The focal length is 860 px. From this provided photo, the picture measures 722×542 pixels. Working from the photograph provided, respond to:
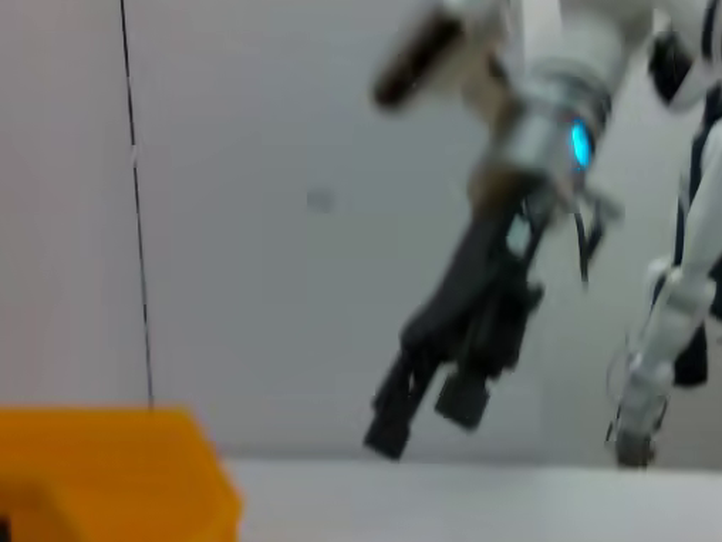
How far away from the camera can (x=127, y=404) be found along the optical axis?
0.872 meters

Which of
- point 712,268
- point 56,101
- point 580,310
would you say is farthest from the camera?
point 580,310

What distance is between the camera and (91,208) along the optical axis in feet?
2.724

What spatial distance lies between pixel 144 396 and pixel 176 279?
0.420 feet

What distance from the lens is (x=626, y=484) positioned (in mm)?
728

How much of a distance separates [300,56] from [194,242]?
21.6cm

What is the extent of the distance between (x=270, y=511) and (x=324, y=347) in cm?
20.0

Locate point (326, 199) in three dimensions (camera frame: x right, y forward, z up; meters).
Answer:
(-0.034, 0.855, 0.070)

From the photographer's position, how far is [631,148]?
8.476ft

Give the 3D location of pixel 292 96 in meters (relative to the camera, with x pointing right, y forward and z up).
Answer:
(-0.068, 0.859, 0.173)

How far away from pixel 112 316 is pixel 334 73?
1.062 feet

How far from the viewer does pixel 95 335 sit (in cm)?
82.4

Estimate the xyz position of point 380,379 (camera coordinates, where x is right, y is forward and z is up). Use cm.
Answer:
(1.9, 84.8, -10.6)

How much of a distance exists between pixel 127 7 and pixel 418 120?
32.7cm

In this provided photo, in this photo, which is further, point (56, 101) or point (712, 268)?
point (712, 268)

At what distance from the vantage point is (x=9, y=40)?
72.9 cm

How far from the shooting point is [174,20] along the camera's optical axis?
2.901 ft

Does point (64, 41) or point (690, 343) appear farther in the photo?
point (690, 343)

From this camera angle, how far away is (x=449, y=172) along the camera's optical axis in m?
0.826

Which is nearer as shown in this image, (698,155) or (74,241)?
(74,241)

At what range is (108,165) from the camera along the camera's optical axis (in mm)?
863

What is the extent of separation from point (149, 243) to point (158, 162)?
0.084 meters

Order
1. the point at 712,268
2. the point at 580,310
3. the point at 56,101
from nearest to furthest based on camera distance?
the point at 56,101
the point at 712,268
the point at 580,310
